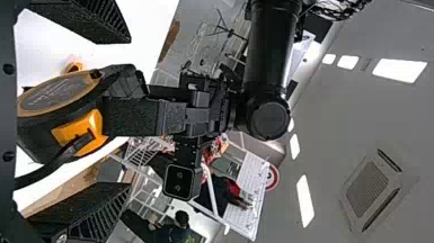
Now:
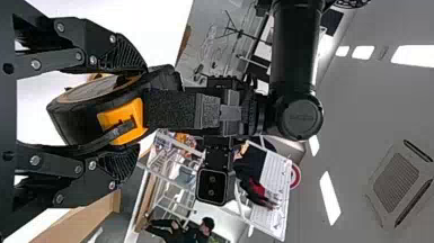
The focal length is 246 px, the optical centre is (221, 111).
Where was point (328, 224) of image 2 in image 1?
[301, 226]
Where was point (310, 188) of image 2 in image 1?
[287, 191]
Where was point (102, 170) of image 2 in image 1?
moved
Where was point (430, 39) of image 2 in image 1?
[409, 56]
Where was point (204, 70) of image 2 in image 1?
[192, 66]
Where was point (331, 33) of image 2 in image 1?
[320, 40]
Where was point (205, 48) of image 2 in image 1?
[194, 45]
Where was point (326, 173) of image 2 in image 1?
[303, 177]
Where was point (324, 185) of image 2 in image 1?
[300, 188]
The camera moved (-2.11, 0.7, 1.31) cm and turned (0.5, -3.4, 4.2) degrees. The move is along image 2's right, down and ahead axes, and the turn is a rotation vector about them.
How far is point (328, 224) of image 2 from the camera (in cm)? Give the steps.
Same point in image 1: (301, 226)
Lens distortion: small
Corrected for the turn = (301, 226) rotated by (-0.5, 3.4, -4.2) degrees = (326, 224)
Shift in x = 326 - 328 = -2 px, too small to triangulate
Estimated depth ≈ 375.4 cm
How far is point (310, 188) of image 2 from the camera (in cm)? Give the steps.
Same point in image 1: (287, 191)
Lens distortion: small
Corrected for the turn = (287, 191) rotated by (-0.5, 3.4, -4.2) degrees = (309, 189)
Shift in x = 309 - 310 = -1 px, too small to triangulate
Estimated depth ≈ 514.3 cm
